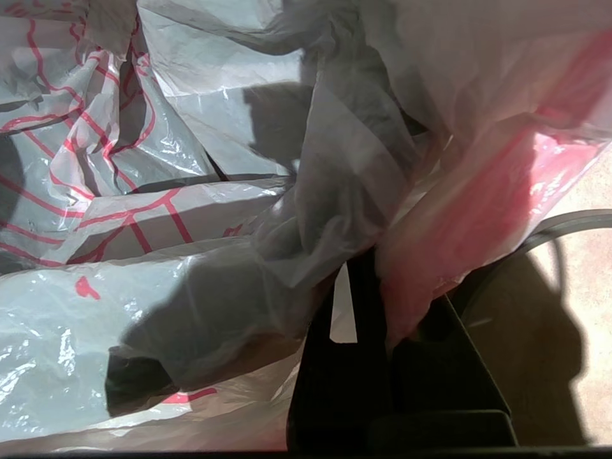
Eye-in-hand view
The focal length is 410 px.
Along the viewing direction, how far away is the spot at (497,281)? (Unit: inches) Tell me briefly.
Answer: The spot at (497,281) sits 13.0 in from the camera.
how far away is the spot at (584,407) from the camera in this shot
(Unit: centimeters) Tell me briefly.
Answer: The spot at (584,407) appears at a camera distance of 33.2 cm.
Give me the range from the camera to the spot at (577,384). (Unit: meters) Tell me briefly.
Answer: In camera coordinates, the spot at (577,384) has a depth of 0.331 m.
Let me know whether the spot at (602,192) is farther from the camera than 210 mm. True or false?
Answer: True
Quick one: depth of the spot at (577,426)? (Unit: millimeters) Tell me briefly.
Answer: The range from the camera to the spot at (577,426) is 335 mm.
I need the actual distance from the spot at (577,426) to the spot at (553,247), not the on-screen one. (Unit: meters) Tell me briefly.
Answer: Measured point to point, the spot at (577,426) and the spot at (553,247) are 0.159 m apart.
